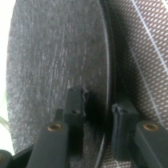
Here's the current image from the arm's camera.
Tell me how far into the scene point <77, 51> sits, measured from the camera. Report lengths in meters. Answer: 0.103 m
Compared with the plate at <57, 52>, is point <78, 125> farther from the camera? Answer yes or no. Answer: No
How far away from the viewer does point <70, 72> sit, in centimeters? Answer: 11.4 cm
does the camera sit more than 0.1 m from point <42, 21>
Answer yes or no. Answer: Yes
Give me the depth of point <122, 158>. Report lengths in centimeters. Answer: 7.3 cm
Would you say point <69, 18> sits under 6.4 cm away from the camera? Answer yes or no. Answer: No
